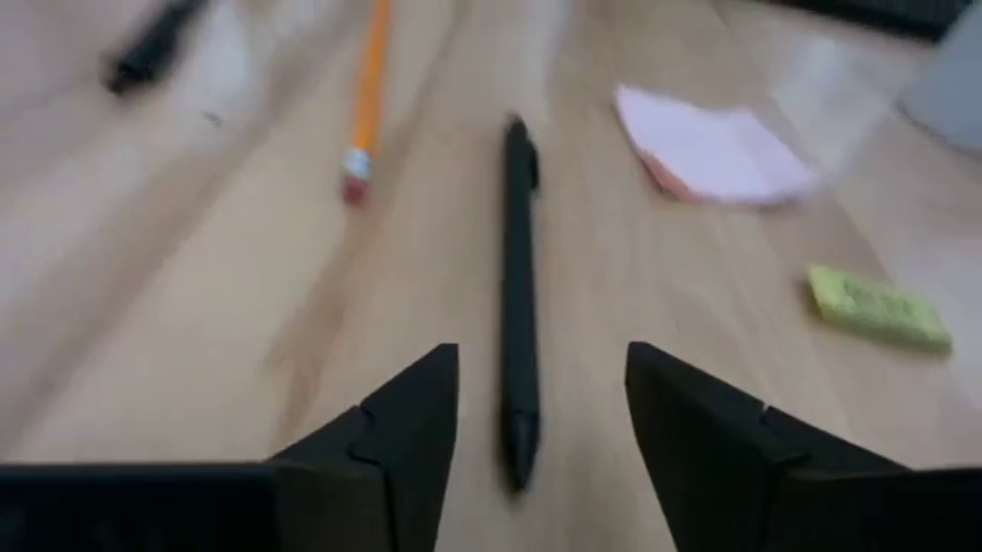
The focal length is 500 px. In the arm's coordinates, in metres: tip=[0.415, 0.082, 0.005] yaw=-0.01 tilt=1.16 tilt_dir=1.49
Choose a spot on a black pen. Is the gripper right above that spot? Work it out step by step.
Black pen: pixel (519, 299)
Where the gripper would land: (531, 385)
Error right in the picture ≈ -0.002 m
Error up in the picture ≈ 0.028 m
Picture right, in the arm's axes = (cos(yaw), sin(yaw)) = (cos(-0.01), sin(-0.01)) = (1.000, -0.010)
Picture up, in the arm's axes = (-sin(yaw), cos(yaw)) = (0.010, 1.000)
Move = error right · picture right + error up · picture up = -0.002 · (1.000, -0.010) + 0.028 · (0.010, 1.000) = (-0.002, 0.028) m
Goal = tip + move = (0.415, 0.082) + (-0.002, 0.028) = (0.413, 0.110) m
Length of the move = √((-0.002)² + 0.028²) = 0.028 m
Lined up (within 0.02 m)? 0.028 ≥ 0.02, so no
